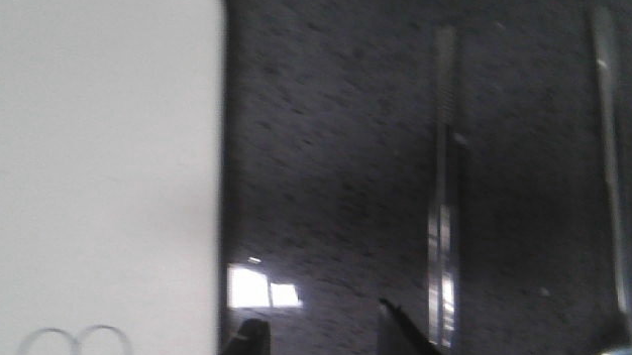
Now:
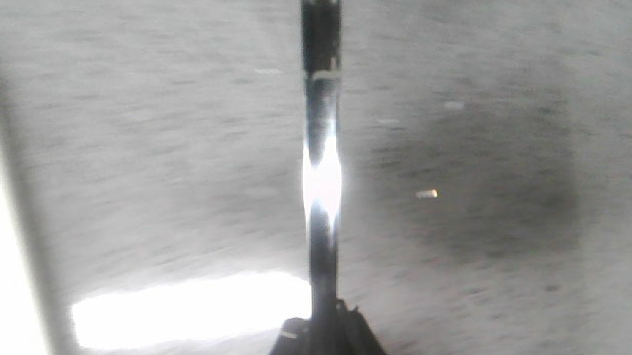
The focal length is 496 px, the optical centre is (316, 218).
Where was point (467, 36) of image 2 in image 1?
out of view
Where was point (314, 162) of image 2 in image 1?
moved
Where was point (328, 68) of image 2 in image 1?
moved
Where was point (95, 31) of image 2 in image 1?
out of view
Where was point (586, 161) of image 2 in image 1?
out of view
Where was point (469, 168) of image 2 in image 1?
out of view
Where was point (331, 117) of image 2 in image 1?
moved
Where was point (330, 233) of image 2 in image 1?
moved
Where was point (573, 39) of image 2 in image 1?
out of view
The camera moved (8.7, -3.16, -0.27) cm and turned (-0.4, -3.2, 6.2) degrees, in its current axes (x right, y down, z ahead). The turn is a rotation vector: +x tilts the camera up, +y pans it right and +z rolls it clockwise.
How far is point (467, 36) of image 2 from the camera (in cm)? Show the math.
In image 1: out of view, so can't triangulate
Depth by eye: about 19.8 cm
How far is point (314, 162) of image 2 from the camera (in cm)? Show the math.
In image 1: it moved, so can't triangulate
Depth by eye: about 10.2 cm
